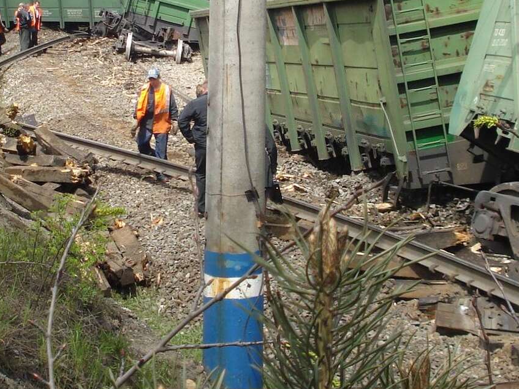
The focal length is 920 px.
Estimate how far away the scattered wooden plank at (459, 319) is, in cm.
714.8
